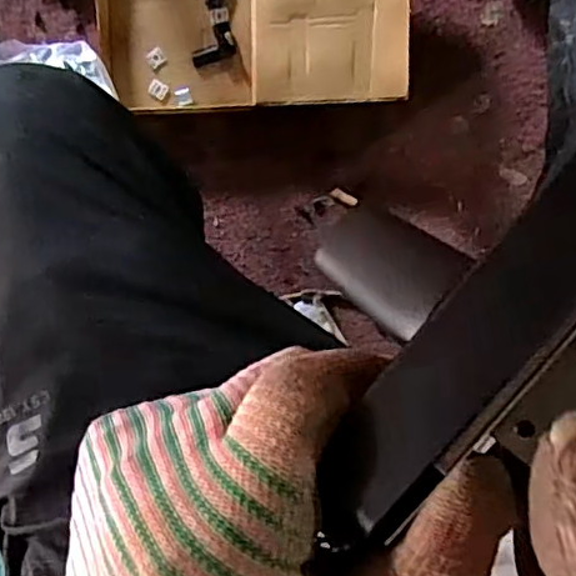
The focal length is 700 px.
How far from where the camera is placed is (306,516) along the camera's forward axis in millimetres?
147

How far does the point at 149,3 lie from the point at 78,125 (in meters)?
0.502

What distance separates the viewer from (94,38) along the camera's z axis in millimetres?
870

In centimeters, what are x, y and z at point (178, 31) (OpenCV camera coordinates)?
(-13.8, -31.8, 86.4)

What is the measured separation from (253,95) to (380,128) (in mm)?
159

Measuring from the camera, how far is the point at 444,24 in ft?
2.865

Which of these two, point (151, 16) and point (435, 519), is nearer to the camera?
point (435, 519)

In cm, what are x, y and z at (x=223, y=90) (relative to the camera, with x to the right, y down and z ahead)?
(-8.2, -24.4, 86.5)

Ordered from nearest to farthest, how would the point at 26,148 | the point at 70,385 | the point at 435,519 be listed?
the point at 435,519 → the point at 70,385 → the point at 26,148

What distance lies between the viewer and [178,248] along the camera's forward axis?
0.395 metres

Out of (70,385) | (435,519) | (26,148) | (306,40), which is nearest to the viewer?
(435,519)

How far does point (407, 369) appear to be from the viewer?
15.3cm

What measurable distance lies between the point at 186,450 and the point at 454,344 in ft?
0.212

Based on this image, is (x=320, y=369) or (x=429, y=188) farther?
(x=429, y=188)

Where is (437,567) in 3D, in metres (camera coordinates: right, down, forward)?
(0.030, 0.056, 0.142)

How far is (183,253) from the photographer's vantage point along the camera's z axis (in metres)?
0.395

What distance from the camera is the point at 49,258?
370 mm

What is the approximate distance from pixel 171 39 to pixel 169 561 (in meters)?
0.818

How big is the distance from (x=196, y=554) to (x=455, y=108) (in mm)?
817

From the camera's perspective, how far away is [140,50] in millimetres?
864

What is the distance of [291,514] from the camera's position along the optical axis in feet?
0.476

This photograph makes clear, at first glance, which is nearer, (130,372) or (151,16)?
(130,372)

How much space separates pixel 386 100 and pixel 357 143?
5.8 cm
